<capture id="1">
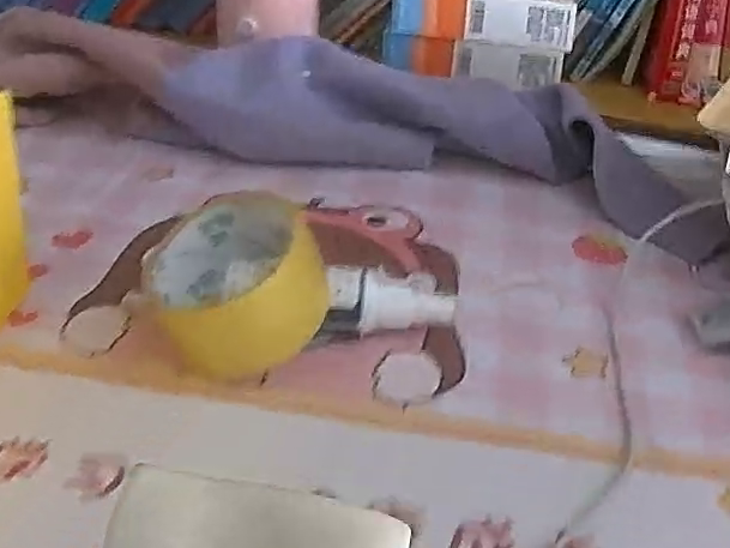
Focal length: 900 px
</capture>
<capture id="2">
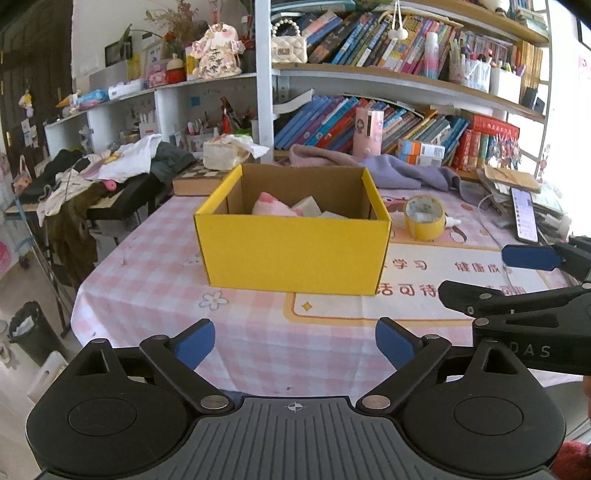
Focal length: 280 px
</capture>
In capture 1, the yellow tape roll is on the left.
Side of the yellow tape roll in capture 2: right.
